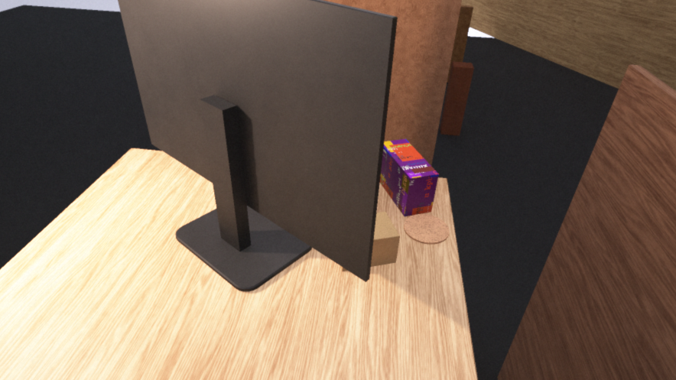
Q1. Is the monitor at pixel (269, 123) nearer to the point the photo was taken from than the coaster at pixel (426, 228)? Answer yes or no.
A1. yes

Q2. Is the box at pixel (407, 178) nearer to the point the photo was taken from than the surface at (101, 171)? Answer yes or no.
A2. yes

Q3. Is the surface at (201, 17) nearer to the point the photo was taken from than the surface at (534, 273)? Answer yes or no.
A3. yes

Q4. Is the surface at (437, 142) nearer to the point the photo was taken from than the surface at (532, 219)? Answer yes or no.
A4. no

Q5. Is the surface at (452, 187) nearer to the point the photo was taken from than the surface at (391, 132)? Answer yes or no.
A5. no

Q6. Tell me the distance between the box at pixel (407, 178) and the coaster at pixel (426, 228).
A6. around 0.11m

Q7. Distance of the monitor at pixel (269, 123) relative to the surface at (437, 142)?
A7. around 2.30m

